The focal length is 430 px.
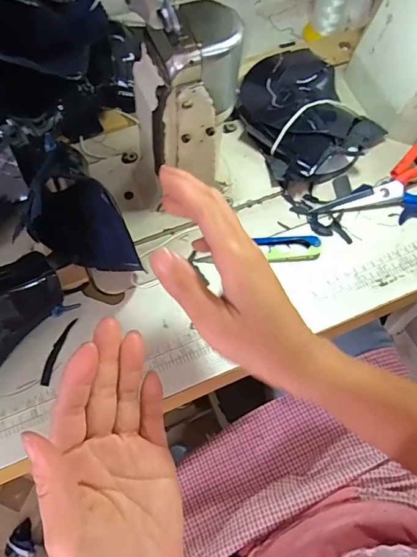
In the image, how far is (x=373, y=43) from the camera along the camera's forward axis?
452 millimetres

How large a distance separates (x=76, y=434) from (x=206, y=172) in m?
0.245

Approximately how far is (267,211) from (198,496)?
1.190 ft

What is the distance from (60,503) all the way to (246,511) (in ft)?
1.124

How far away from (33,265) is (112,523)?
20.6cm

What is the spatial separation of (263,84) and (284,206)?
13.6 centimetres

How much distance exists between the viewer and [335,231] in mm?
426

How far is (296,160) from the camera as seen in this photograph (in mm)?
429

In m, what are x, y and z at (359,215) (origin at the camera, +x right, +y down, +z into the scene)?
(0.153, -0.064, 0.437)

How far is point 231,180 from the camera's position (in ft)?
1.433

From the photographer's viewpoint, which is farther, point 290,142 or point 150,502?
point 290,142

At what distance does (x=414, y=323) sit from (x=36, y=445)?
116.7 centimetres

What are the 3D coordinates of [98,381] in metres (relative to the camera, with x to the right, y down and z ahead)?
(-0.064, 0.060, 0.250)

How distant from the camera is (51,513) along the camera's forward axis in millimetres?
208

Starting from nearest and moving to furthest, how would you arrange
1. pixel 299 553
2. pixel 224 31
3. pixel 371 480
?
pixel 224 31 → pixel 299 553 → pixel 371 480

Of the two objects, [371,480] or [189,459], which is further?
[189,459]

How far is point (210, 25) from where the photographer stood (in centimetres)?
29.1

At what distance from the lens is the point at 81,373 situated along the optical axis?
0.800 feet

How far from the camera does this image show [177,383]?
0.362 m

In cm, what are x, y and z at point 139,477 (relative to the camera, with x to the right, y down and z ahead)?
(-4.1, 11.7, 25.4)

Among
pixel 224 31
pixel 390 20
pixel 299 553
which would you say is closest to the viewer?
pixel 224 31

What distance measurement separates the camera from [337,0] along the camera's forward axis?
53.3cm

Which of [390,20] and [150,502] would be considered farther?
[390,20]
